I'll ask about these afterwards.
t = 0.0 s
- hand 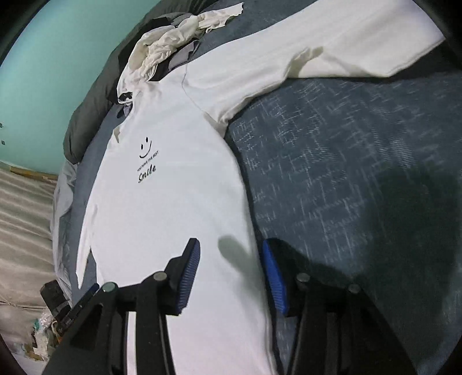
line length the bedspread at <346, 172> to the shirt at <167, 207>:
16.8 centimeters
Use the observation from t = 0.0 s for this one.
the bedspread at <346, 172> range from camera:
8.8 centimeters
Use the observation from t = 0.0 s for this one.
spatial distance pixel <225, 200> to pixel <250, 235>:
3.4 centimeters
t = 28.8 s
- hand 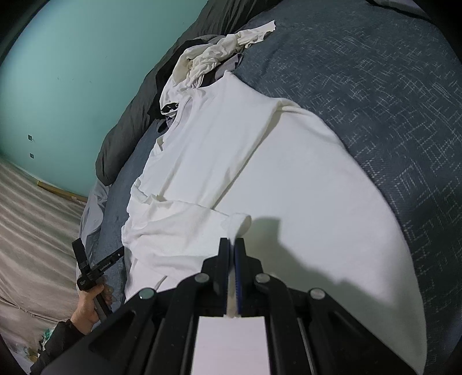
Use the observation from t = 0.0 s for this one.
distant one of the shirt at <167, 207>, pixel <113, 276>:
pixel <113, 276>
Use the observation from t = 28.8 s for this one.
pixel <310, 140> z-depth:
12.7 centimeters
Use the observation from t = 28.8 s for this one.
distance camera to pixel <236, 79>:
25.5 centimeters
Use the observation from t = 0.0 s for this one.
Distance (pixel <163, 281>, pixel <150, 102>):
34.8 centimeters
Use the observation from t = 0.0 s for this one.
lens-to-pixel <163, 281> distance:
7.3 centimeters
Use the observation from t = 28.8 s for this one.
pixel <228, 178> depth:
18.9 centimeters
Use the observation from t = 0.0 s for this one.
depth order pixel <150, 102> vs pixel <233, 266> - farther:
pixel <150, 102>
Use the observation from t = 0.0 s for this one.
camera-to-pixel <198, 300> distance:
12.8 centimeters
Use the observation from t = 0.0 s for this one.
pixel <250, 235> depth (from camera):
11.9 centimeters
